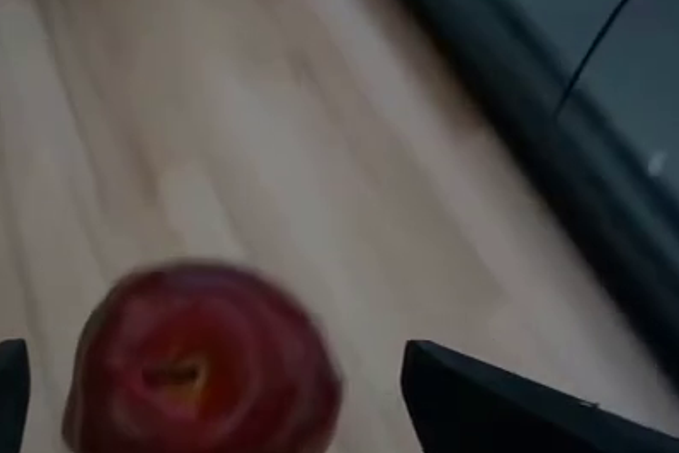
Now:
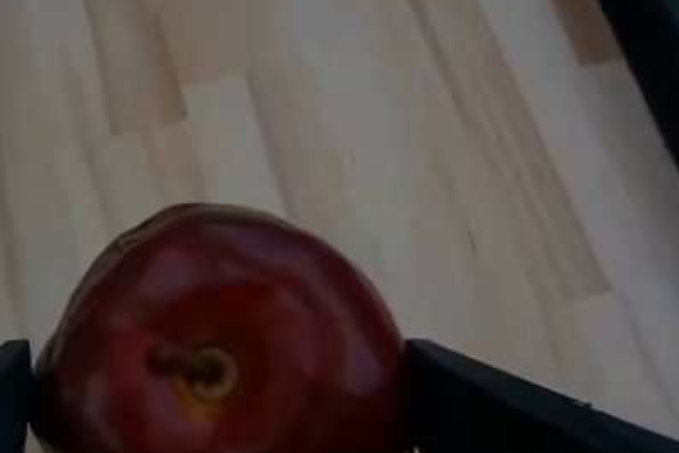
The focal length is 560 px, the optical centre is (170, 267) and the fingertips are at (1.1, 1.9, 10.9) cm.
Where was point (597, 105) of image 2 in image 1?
[475, 170]
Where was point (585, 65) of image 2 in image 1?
[460, 142]
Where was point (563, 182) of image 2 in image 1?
[462, 228]
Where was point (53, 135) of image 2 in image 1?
[60, 221]
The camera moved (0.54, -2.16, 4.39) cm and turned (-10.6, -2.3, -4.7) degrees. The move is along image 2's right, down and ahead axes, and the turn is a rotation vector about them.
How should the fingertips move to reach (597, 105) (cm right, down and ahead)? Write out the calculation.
Match in image 1: (475, 170)
Lens distortion: small
With the camera's turn undone = (475, 170) rotated by (10.6, 2.3, 4.7) degrees = (532, 84)
Parallax in x = 532 - 597 = -65 px
Pixels from centre = 532 - 170 = 362 px
Depth = (focal length · move right - pixels from centre · move ahead) / parallax = (560 · 0.54 - 362 · 4.39) / (-65) = (302.4 - 1589.18) / (-65) = -1286.78 / (-65) = 19.8 cm
Right of the camera ≈ 15.3 cm
Down from the camera ≈ -5.8 cm
From the fingertips = (right, down, depth) - fingertips = (15.3, -5.8, 19.8) - (1.1, 1.9, 10.9) = (14.2, -7.7, 8.9) cm
Between the fingers? no
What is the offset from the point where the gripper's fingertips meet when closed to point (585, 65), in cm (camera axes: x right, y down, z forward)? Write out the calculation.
Match in image 1: (460, 142)
Lens distortion: small
With the camera's turn undone = (460, 142) rotated by (10.6, 2.3, 4.7) degrees = (522, 51)
Parallax in x = 522 - 585 = -63 px
Pixels from centre = 522 - 170 = 352 px
Depth = (focal length · move right - pixels from centre · move ahead) / parallax = (560 · 0.54 - 352 · 4.39) / (-63) = (302.4 - 1545.28) / (-63) = -1242.88 / (-63) = 19.7 cm
Right of the camera ≈ 14.8 cm
Down from the camera ≈ -7.3 cm
From the fingertips = (right, down, depth) - fingertips = (14.8, -7.3, 19.7) - (1.1, 1.9, 10.9) = (13.7, -9.2, 8.8) cm
Between the fingers? no
